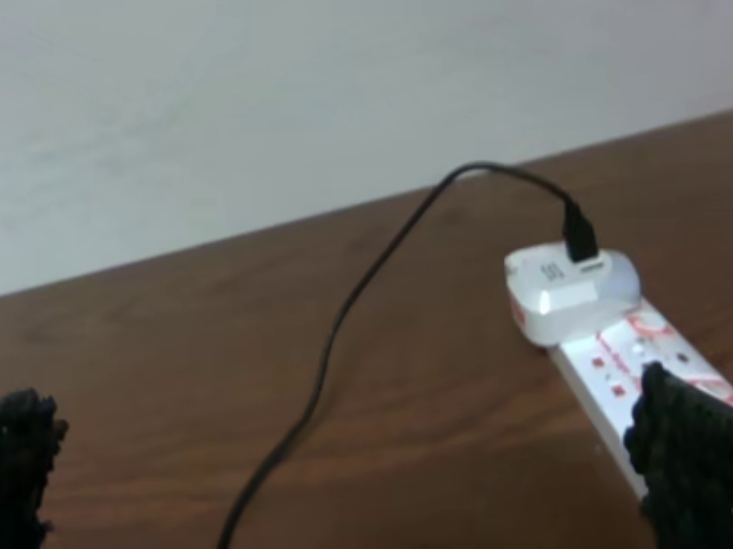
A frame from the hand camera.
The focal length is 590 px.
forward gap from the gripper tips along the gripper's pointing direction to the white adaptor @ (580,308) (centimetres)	20.1
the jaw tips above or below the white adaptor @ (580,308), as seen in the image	below
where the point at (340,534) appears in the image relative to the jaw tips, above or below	below
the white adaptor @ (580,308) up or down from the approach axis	down
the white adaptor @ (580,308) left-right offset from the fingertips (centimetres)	right 13.9
